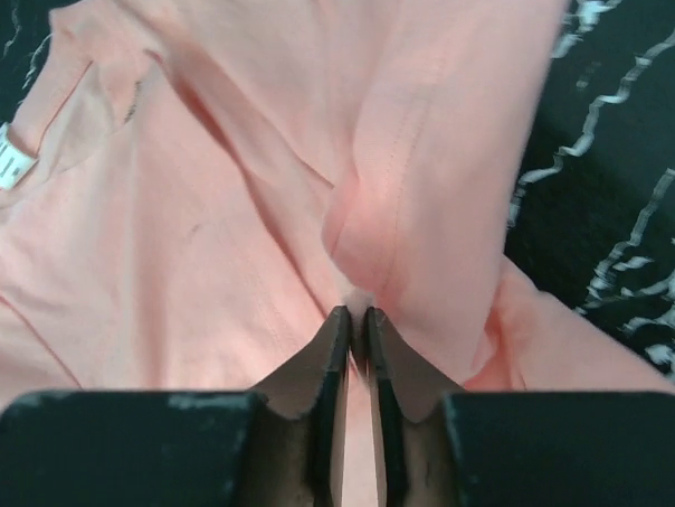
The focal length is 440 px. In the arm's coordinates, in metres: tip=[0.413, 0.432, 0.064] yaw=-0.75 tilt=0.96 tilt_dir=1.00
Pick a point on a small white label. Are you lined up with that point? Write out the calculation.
Small white label: at (16, 163)
Spot straight below the gripper: (356, 318)
Error right in the image ≈ -0.205 m
Error up in the image ≈ 0.081 m
Image right, in the arm's axes = (cos(yaw), sin(yaw)) = (cos(-0.75), sin(-0.75)) = (0.732, -0.682)
Image up, in the arm's axes = (-sin(yaw), cos(yaw)) = (0.682, 0.732)
Move = error right * image right + error up * image up = -0.205 * (0.732, -0.682) + 0.081 * (0.682, 0.732) = (-0.095, 0.199) m
New position = tip + move = (0.413, 0.432) + (-0.095, 0.199) = (0.318, 0.631) m
Length of the move = sqrt((-0.095)^2 + 0.199^2) = 0.221 m
Lined up (within 0.02 m)? 0.221 >= 0.02, so no
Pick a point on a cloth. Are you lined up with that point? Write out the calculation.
Cloth: at (264, 158)
Spot straight below the gripper: (356, 318)
Error right in the image ≈ -0.055 m
Error up in the image ≈ 0.072 m
Image right, in the arm's axes = (cos(yaw), sin(yaw)) = (cos(-0.75), sin(-0.75)) = (0.732, -0.682)
Image up, in the arm's axes = (-sin(yaw), cos(yaw)) = (0.682, 0.732)
Move = error right * image right + error up * image up = -0.055 * (0.732, -0.682) + 0.072 * (0.682, 0.732) = (0.009, 0.090) m
New position = tip + move = (0.413, 0.432) + (0.009, 0.090) = (0.422, 0.522) m
Length of the move = sqrt(0.009^2 + 0.090^2) = 0.090 m
Lined up (within 0.02 m)? 0.090 >= 0.02, so no
